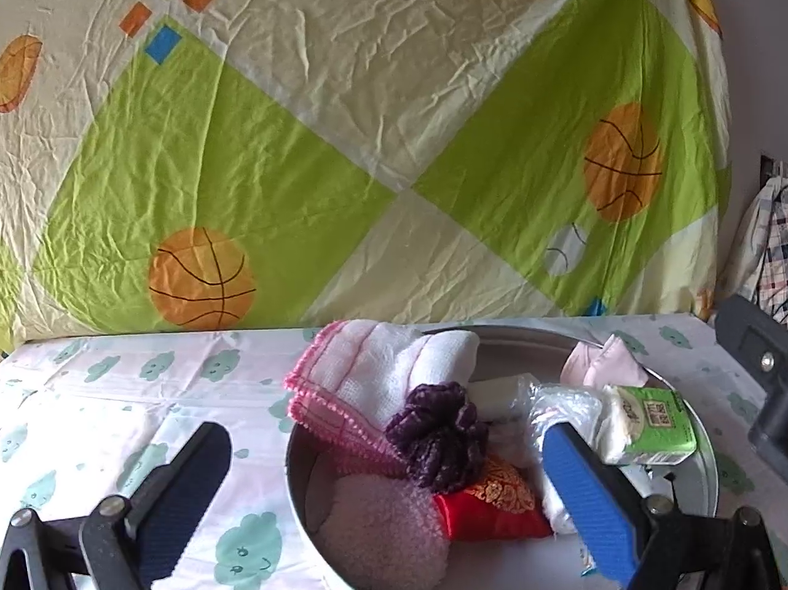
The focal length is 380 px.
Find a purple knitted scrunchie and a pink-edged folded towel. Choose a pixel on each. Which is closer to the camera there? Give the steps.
Purple knitted scrunchie: at (437, 439), depth ≈ 19.2 cm
Pink-edged folded towel: at (359, 375), depth ≈ 23.9 cm
Compare the depths: 19.2 < 23.9
Closer: purple knitted scrunchie
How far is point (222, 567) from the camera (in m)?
0.182
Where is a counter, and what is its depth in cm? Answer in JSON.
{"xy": [107, 384], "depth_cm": 36.3}
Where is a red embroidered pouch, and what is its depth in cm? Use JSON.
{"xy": [488, 507], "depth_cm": 17.4}
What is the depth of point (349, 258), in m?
0.435
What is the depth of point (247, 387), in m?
0.369
